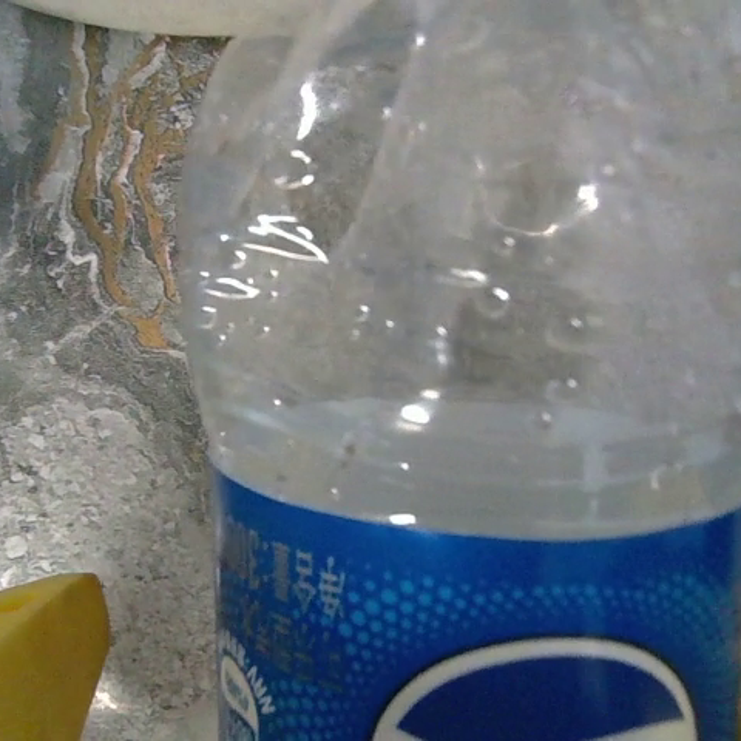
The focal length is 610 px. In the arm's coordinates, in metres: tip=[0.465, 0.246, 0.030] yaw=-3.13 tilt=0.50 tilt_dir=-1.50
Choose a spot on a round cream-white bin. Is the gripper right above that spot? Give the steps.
Round cream-white bin: pixel (257, 23)
Where the gripper would land: (370, 599)
Gap right in the picture ≈ -0.017 m
Gap up in the picture ≈ 0.093 m
Picture right, in the arm's axes = (cos(yaw), sin(yaw)) = (cos(-3.13), sin(-3.13)) = (-1.000, -0.012)
Picture up, in the arm's axes = (-sin(yaw), cos(yaw)) = (0.012, -1.000)
Move = gap right × picture right + gap up × picture up = -0.017 × (-1.000, -0.012) + 0.093 × (0.012, -1.000) = (0.018, -0.093) m
Goal = tip + move = (0.465, 0.246) + (0.018, -0.093) = (0.483, 0.153) m
Length of the move = √(0.018² + (-0.093)²) = 0.095 m
Lined up (within 0.02 m)? 0.095 ≥ 0.02, so no
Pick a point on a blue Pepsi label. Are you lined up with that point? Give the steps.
Blue Pepsi label: pixel (366, 632)
Where the gripper would land: (370, 599)
Gap right in the picture ≈ 0.000 m
Gap up in the picture ≈ 0.009 m, ignoring height (the point only appears below the landing spot because of the viewpoint)
Picture right, in the arm's axes = (cos(yaw), sin(yaw)) = (cos(-3.13), sin(-3.13)) = (-1.000, -0.012)
Picture up, in the arm's axes = (-sin(yaw), cos(yaw)) = (0.012, -1.000)
Move = gap right × picture right + gap up × picture up = 0.000 × (-1.000, -0.012) + 0.009 × (0.012, -1.000) = (0.000, -0.009) m
Goal = tip + move = (0.465, 0.246) + (0.000, -0.009) = (0.465, 0.237) m
Length of the move = √(0.000² + (-0.009)²) = 0.009 m
Lined up (within 0.02 m)? 0.009 < 0.02, so yes
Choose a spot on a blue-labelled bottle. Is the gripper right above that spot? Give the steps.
Blue-labelled bottle: pixel (504, 243)
Where the gripper would land: (370, 599)
Gap right in the picture ≈ 0.024 m
Gap up in the picture ≈ 0.057 m
Picture right, in the arm's axes = (cos(yaw), sin(yaw)) = (cos(-3.13), sin(-3.13)) = (-1.000, -0.012)
Picture up, in the arm's axes = (-sin(yaw), cos(yaw)) = (0.012, -1.000)
Move = gap right × picture right + gap up × picture up = 0.024 × (-1.000, -0.012) + 0.057 × (0.012, -1.000) = (-0.023, -0.057) m
Goal = tip + move = (0.465, 0.246) + (-0.023, -0.057) = (0.442, 0.189) m
Length of the move = √((-0.023)² + (-0.057)²) = 0.061 m
Lined up (within 0.02 m)? 0.061 ≥ 0.02, so no
